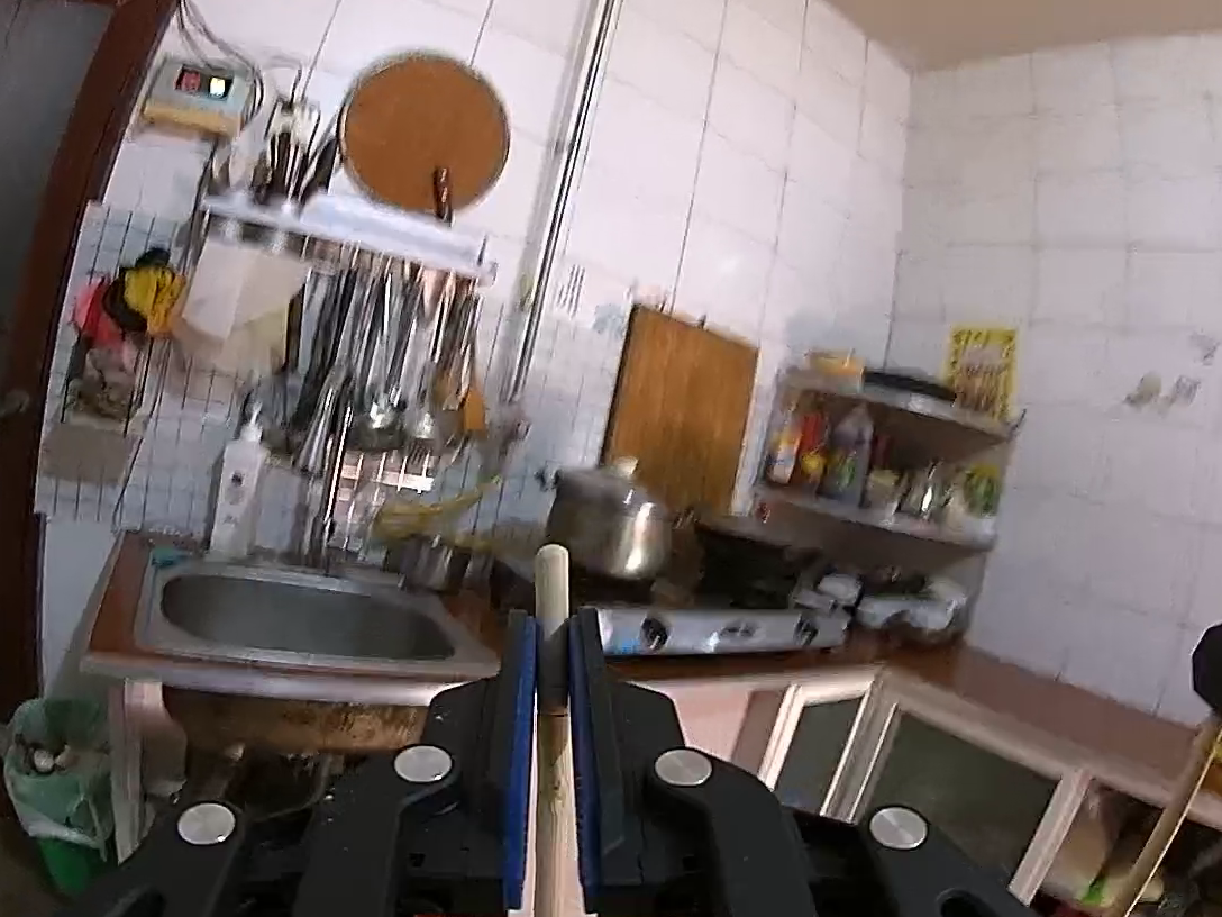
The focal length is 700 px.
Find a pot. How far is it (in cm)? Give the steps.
Location: (616, 529)
Edge pixels: (552, 506), (671, 528)
Span in the image = sqrt((671 - 552)**2 + (528 - 506)**2) = 121 px
Actual span ~ 22.2 cm
Depth = focal length * actual span / span in the image = 700 * 22.2 / 121 = 128.4 cm
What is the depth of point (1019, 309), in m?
1.74
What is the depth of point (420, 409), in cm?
134.5
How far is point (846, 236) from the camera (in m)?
2.01
